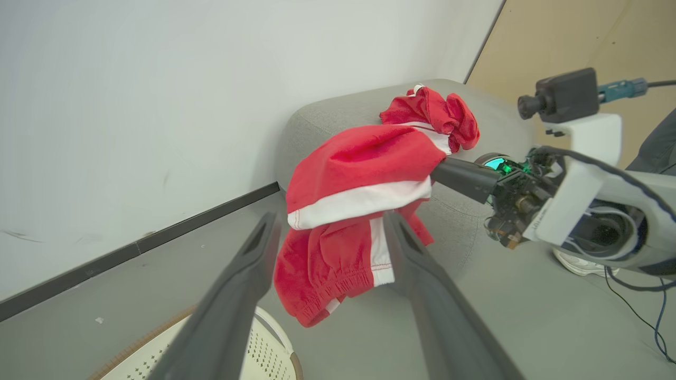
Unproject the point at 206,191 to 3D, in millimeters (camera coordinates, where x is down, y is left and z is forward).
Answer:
(17, 321, 633)

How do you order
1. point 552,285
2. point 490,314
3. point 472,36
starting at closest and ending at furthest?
point 490,314
point 552,285
point 472,36

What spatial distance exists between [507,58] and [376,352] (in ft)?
5.591

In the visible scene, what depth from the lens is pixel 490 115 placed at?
84.8cm

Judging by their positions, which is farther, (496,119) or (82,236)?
(496,119)

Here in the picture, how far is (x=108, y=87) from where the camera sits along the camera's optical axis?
37.1 centimetres

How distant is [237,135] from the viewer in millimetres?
604

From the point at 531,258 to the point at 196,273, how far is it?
103.9 centimetres

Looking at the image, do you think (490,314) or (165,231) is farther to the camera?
(490,314)

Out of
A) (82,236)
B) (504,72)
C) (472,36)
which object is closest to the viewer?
(82,236)

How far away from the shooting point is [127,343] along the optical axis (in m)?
0.452

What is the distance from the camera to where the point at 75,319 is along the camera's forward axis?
457 mm

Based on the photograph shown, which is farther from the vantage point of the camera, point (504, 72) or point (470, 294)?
point (504, 72)

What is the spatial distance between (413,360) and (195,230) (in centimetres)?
60.8

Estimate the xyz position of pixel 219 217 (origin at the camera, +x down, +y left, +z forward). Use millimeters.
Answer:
(92, 326, 721)

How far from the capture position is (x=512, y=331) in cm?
65.8

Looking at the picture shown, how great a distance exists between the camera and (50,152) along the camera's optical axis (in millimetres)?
361

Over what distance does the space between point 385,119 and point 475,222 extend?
272 mm

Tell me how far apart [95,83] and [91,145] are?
103mm

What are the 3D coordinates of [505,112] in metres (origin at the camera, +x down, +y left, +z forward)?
(-0.264, -0.614, 0.931)

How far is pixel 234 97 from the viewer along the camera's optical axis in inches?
21.25

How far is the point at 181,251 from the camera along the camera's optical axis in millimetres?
617

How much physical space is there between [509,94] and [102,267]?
78.87 inches
